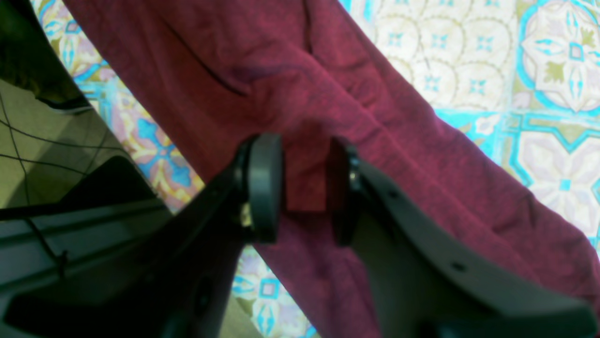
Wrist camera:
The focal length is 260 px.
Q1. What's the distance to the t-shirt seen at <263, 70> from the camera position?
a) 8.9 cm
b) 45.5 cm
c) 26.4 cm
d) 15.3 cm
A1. d

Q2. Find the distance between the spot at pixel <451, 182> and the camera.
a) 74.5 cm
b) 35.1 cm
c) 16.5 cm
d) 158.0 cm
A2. c

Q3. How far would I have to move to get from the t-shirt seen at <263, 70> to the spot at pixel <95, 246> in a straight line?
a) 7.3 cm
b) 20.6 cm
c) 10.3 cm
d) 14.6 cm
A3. b

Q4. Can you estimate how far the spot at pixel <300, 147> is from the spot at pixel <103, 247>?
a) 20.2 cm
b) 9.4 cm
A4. a

